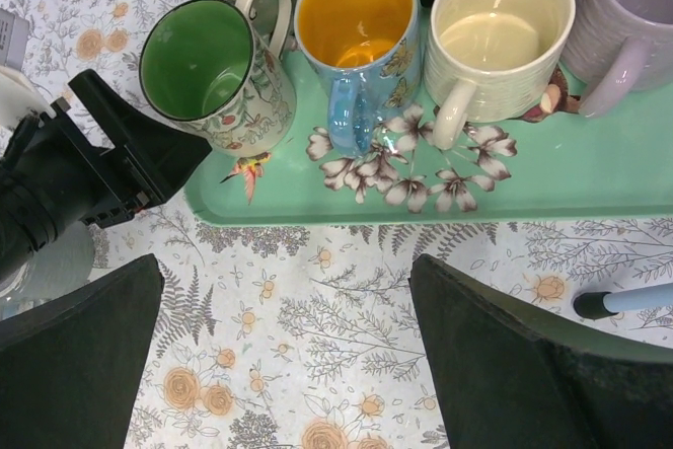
If the photo were rotated 90 degrees clockwise, which would be further left: the handle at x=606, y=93 or the light blue mug at x=356, y=10? the handle
If this photo were flipped left-to-right, on which side would the grey mug at x=639, y=41 appear, left or right? left
To approach the grey mug at x=639, y=41 from its side facing toward the gripper, should you come in from the right or left, in the camera's view? left
If the light blue mug at x=356, y=10 slid into the handle, which way would the handle get knocked from the camera's view, right or left? right
If this image were spun half a turn, would the gripper appear right of the handle? yes
